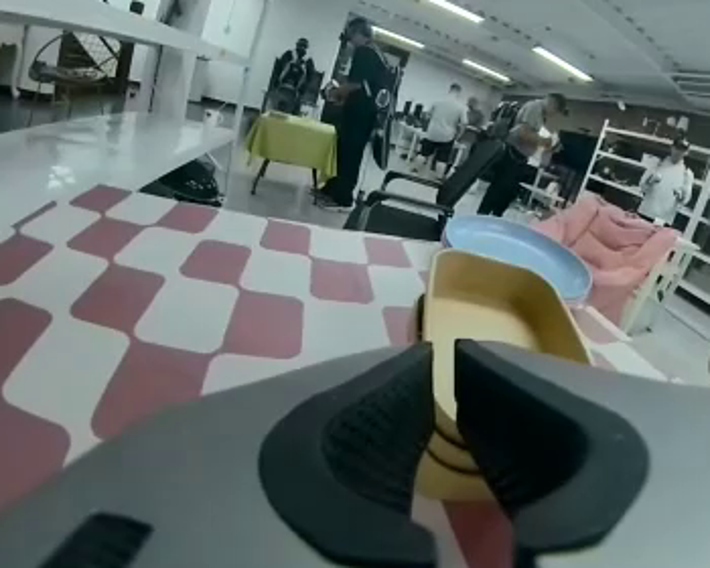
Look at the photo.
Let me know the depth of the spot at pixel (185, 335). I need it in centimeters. 25.7
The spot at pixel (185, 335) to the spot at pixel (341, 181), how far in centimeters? 250.9
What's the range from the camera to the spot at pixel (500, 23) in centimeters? 313.1
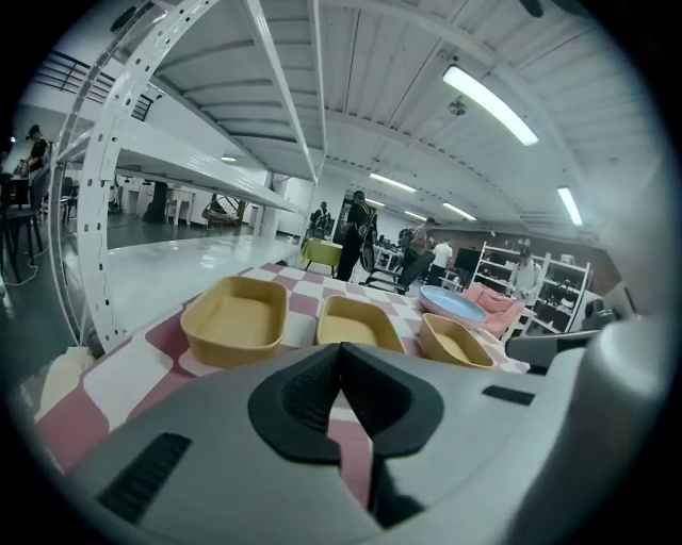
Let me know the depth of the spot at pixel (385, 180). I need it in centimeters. 368.4
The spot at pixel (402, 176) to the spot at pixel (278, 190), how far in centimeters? 356.0
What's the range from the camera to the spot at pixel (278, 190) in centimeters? 184.1
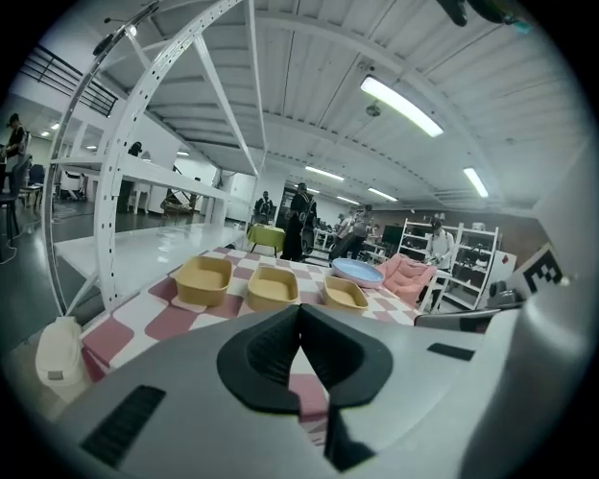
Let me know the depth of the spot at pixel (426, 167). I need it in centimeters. 252.3
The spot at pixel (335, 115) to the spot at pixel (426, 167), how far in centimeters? 244.5
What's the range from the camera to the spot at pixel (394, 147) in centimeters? 237.3
